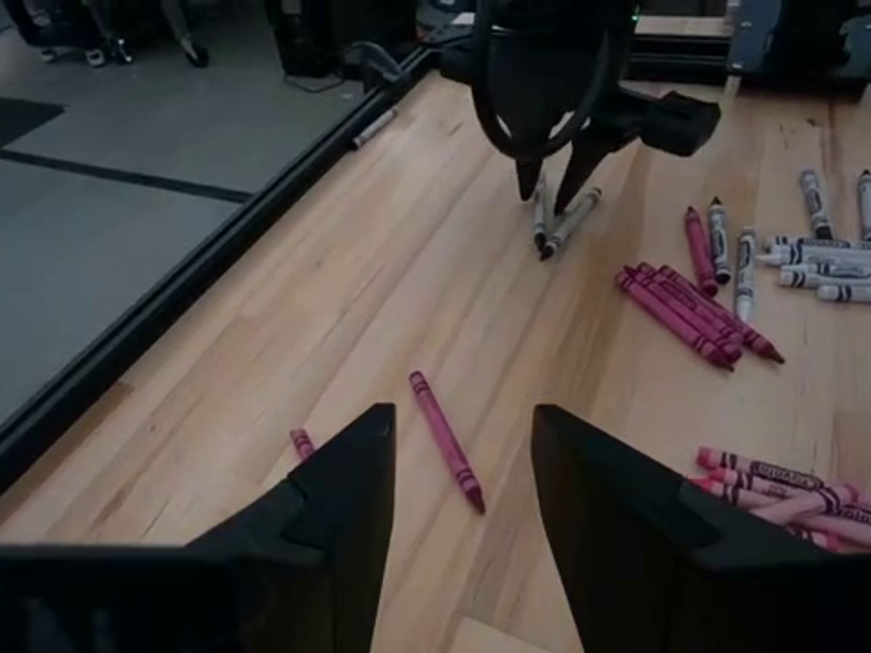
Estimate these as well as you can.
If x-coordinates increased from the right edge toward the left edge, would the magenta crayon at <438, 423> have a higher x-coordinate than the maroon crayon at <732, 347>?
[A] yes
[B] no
[A]
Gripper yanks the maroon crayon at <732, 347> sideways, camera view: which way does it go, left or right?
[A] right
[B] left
[B]
